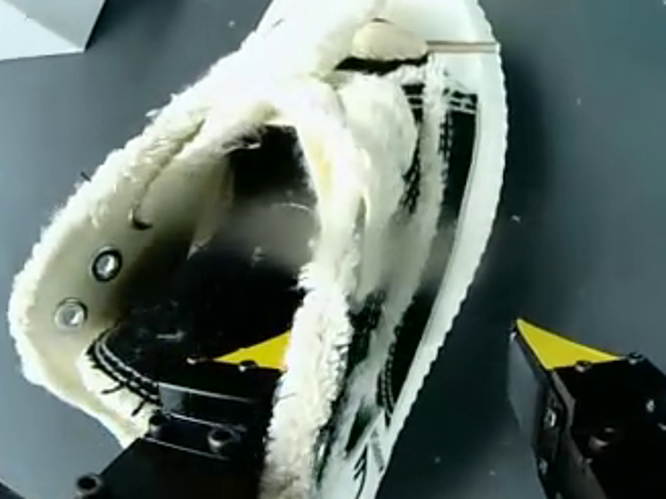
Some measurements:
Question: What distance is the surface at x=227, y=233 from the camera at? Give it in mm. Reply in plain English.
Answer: The surface at x=227, y=233 has a depth from the camera of 107 mm.

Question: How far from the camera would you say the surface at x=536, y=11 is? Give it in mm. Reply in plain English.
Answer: The distance between the lens and the surface at x=536, y=11 is 147 mm.

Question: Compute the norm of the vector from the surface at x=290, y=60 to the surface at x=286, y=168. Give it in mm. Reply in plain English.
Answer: Measured point to point, the surface at x=290, y=60 and the surface at x=286, y=168 are 25 mm apart.

